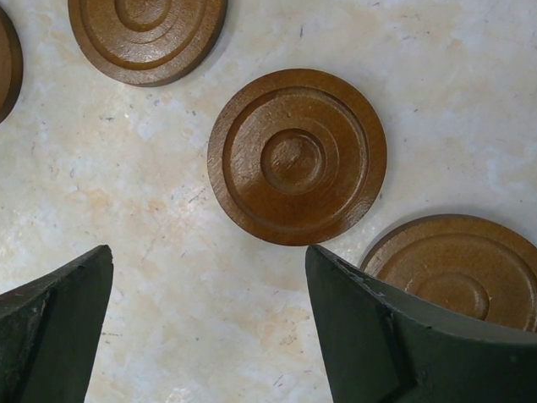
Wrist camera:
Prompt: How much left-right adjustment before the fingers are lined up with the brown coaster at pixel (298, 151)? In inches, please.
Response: 2.2 inches to the right

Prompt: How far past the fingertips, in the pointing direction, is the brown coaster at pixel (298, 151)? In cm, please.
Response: 9.3 centimetres

